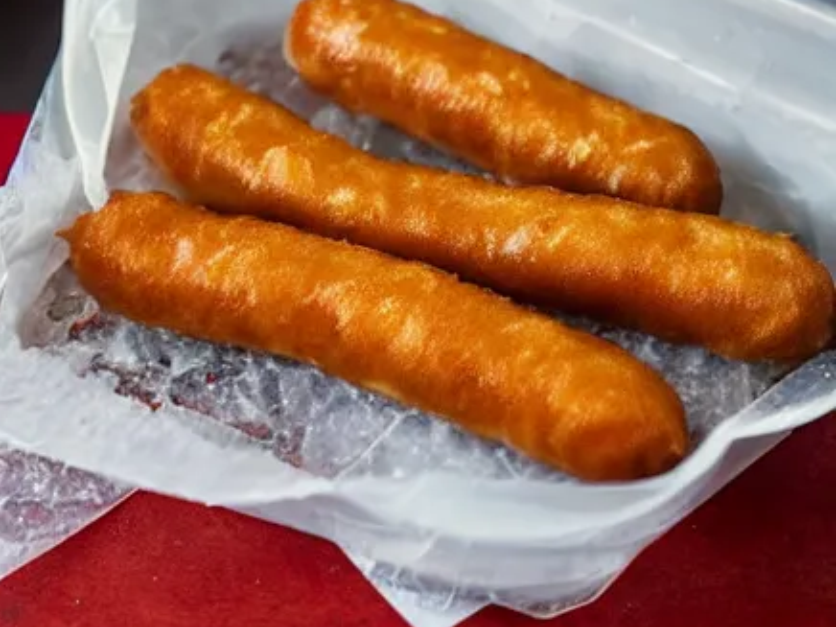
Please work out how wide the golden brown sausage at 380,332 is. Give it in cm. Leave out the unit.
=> 2.5
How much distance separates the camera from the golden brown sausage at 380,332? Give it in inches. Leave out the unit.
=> 17.2
